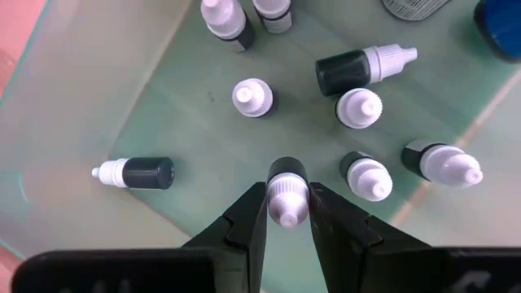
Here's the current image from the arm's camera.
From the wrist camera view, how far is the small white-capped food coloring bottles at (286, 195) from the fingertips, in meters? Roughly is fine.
0.01
